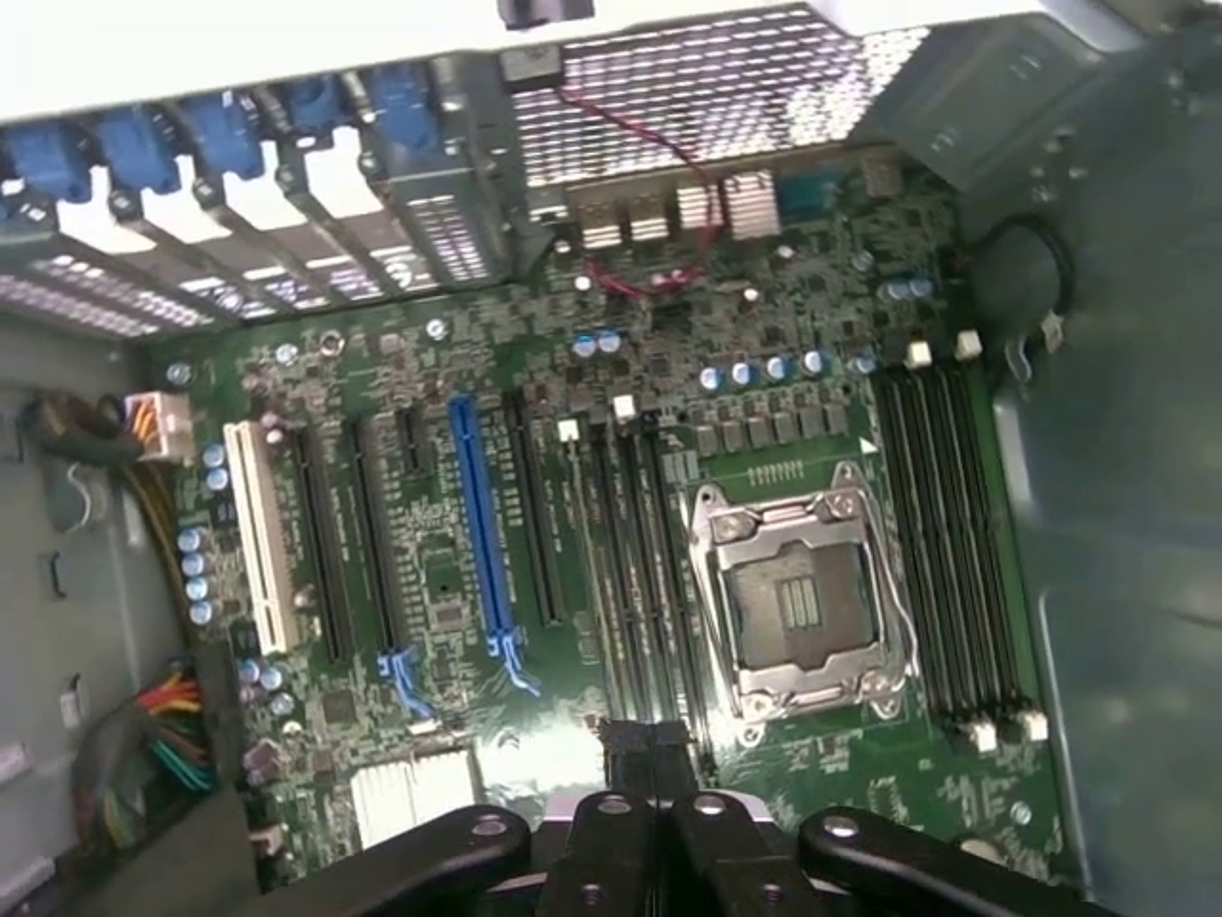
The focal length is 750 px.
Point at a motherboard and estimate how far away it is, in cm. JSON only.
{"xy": [499, 524], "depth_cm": 29.7}
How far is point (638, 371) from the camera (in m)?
0.301
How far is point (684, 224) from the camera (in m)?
0.274
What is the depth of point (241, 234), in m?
0.208
